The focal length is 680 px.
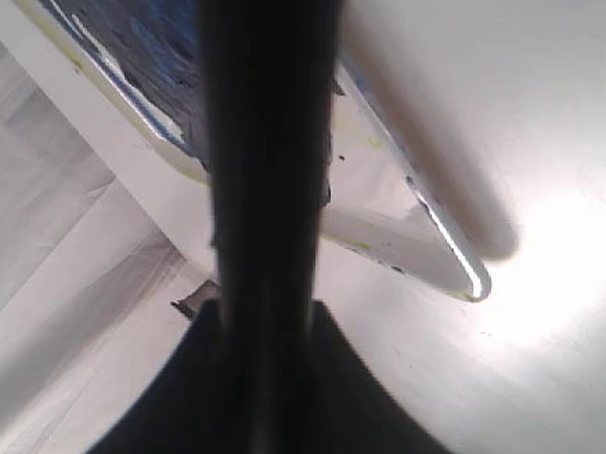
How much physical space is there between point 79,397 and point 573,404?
0.962m

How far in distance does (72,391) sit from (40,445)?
0.102 metres

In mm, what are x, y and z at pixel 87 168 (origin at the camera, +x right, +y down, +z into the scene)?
(-266, -72, 825)

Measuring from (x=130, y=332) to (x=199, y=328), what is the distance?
1082mm

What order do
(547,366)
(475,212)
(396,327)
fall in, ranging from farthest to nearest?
(396,327)
(547,366)
(475,212)

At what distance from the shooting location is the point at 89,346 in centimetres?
106.0

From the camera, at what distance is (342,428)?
77 millimetres

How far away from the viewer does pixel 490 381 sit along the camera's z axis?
1.224 feet

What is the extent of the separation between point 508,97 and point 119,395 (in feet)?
3.856

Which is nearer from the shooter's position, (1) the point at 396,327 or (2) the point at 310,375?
(2) the point at 310,375

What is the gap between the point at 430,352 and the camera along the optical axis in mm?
411

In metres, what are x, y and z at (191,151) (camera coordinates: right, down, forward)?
(-0.065, -0.044, 0.395)

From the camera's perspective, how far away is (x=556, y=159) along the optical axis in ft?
0.544

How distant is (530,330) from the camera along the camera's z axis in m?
0.272

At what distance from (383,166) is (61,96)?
438 millimetres

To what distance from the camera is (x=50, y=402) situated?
1.057 meters

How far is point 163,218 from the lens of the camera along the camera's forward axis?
0.773 m

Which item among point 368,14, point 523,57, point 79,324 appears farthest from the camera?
point 79,324

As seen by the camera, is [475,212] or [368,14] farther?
[475,212]

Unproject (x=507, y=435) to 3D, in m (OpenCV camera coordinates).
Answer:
(0.126, 0.128, 0.450)

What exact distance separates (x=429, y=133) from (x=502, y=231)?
0.145 feet

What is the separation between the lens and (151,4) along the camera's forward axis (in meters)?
0.247

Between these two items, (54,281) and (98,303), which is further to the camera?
(98,303)
